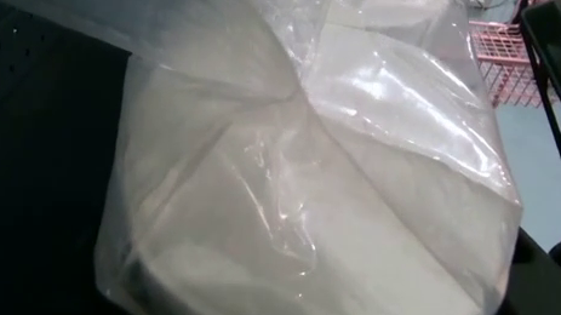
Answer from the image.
Give the depth of the surface at [28, 108] relative to the camera. Report lengths in cm. Leave out the unit.
Answer: 35.4
From where this photo was taken, how far away is the surface at [39, 153] in cm? Leave out the unit.
Answer: 32.7
How far into the scene is the surface at [550, 75], counting from the camera in cm? Leave out the unit.
Answer: 47.8
Of the surface at [557, 29] and the surface at [19, 92], which one is farther from the camera?
Answer: surface at [557, 29]
What's the z-distance of the surface at [555, 110] from the camera in cm? Leave out the unit.
Answer: 47.2
Camera-to-surface at [43, 82] range in cm? Leave out the unit.
Answer: 37.4
